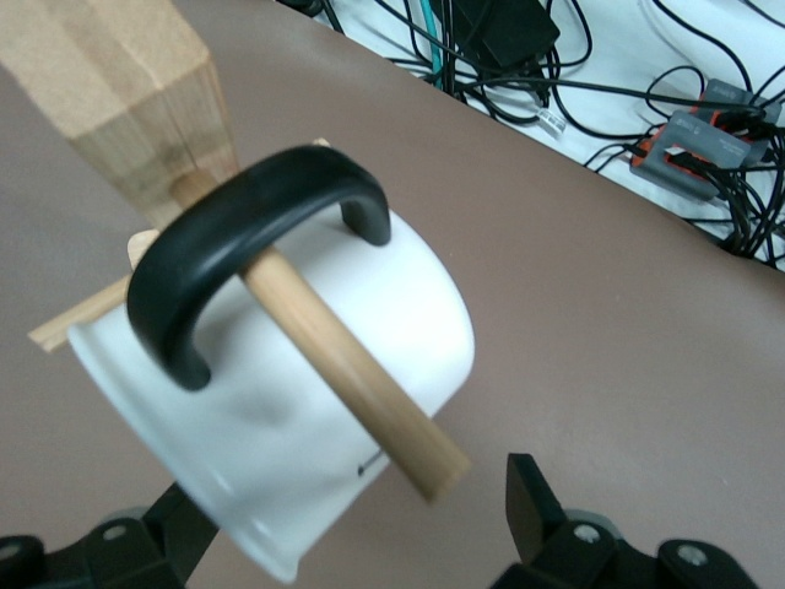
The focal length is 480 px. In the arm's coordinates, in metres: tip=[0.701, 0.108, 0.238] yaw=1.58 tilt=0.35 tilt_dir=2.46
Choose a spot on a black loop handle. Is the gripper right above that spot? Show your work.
Black loop handle: at (214, 239)
Going straight down, the gripper lands at: (321, 425)
Offset right in the picture ≈ -0.040 m
Offset up in the picture ≈ 0.059 m
Picture right, in the arm's axes = (cos(yaw), sin(yaw)) = (cos(1.58), sin(1.58)) = (-0.009, 1.000)
Picture up, in the arm's axes = (-sin(yaw), cos(yaw)) = (-1.000, -0.009)
Move = offset right · picture right + offset up · picture up = -0.040 · (-0.009, 1.000) + 0.059 · (-1.000, -0.009) = (-0.059, -0.041) m
Goal = tip + move = (0.701, 0.108) + (-0.059, -0.041) = (0.642, 0.067) m
Length of the move = √((-0.059)² + (-0.041)²) = 0.072 m
Lined up (within 0.02 m)? 0.072 ≥ 0.02, so no
